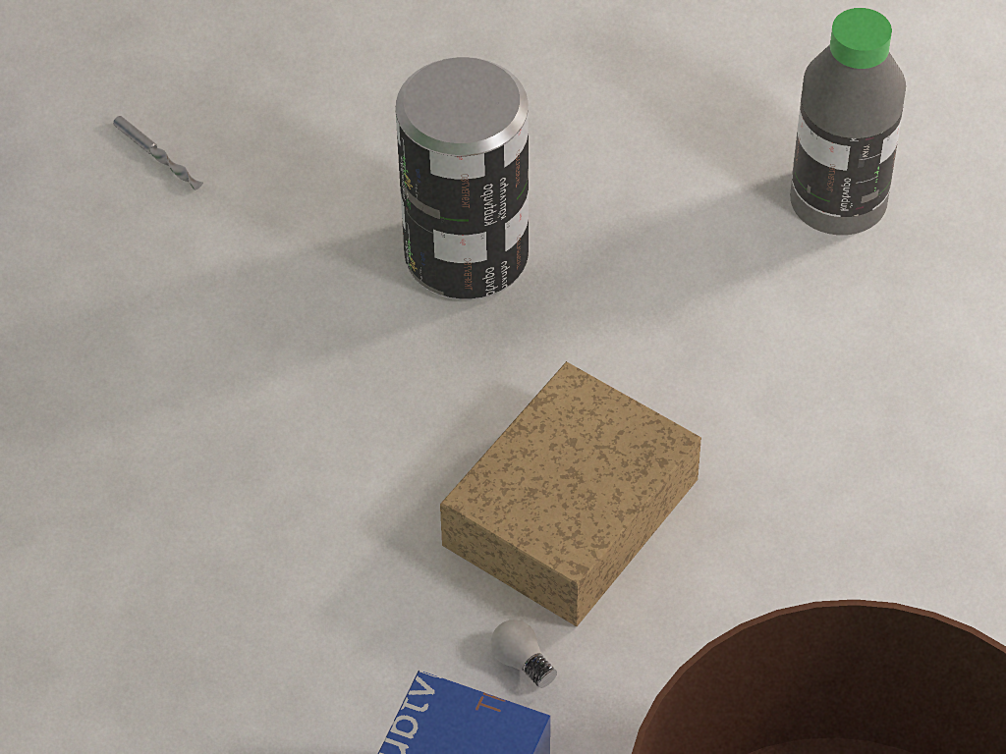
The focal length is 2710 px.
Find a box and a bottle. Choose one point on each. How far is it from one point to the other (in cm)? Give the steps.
Box: at (570, 493), depth ≈ 130.1 cm
Bottle: at (848, 127), depth ≈ 137.7 cm
Offset across the image ≈ 23.3 cm
Depth offset = 137.7 - 130.1 = 7.6 cm
Straight-line distance = √(offset across the image² + depth offset²) = √(23.3² + 7.6²) = 24.5 cm
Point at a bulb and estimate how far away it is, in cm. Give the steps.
Location: (522, 651)
Opposite edges: (497, 626), (551, 681)
Size in pixels = √((551 - 497)² + (681 - 626)²) = 77 px
Actual size ≈ 3.6 cm
Depth = focal length × actual size / size in pixels = 2710 × 3.6 / 77 = 126.7 cm
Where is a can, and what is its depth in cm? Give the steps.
Location: (464, 177)
Opposite edges: (400, 178), (528, 178)
Size in pixels = 528 - 400 = 128 px
Actual size ≈ 6.4 cm
Depth = focal length × actual size / size in pixels = 2710 × 6.4 / 128 = 135.5 cm
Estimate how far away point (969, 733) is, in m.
1.215
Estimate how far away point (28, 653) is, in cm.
129.4
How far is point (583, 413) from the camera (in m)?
1.329
